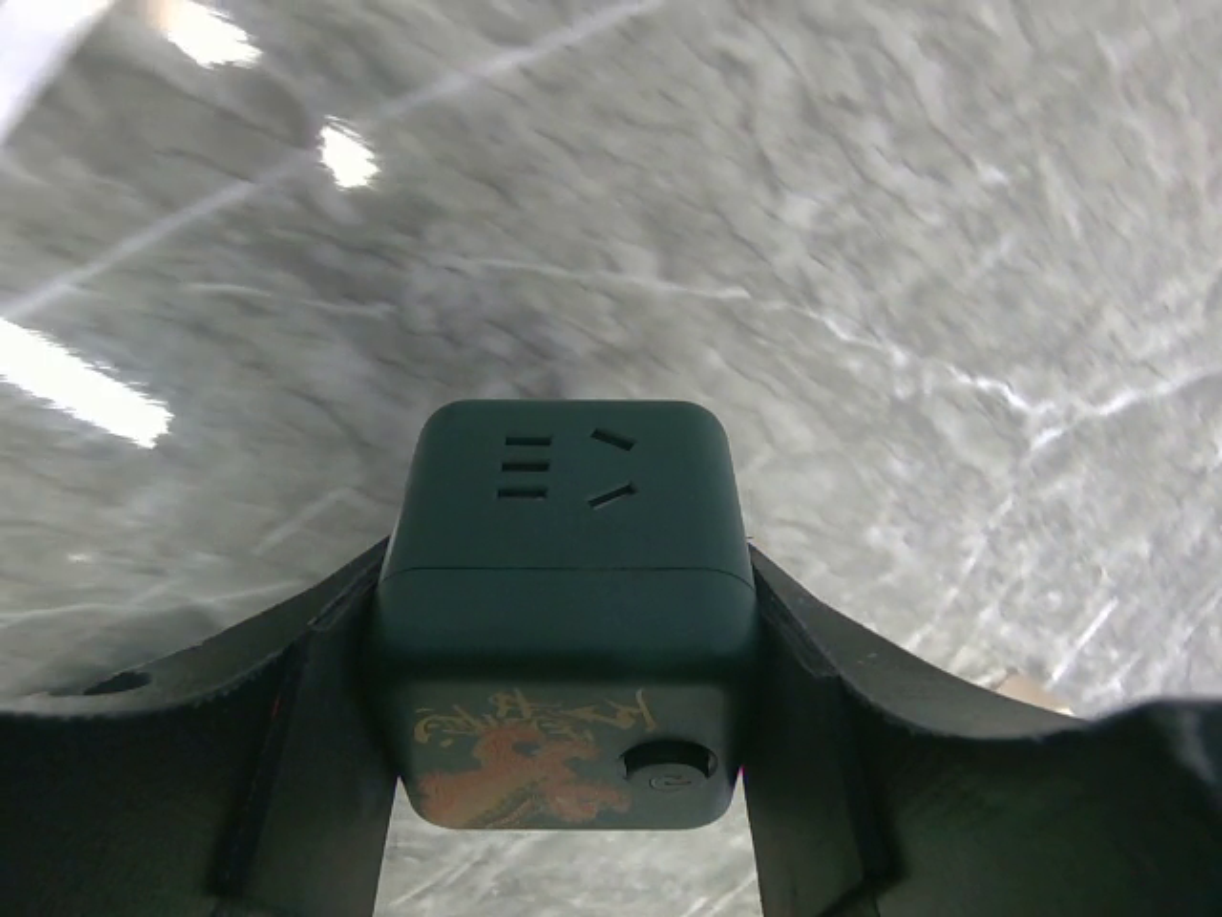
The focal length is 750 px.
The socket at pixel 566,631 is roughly 5 centimeters across.
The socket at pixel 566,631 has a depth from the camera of 10 centimeters.
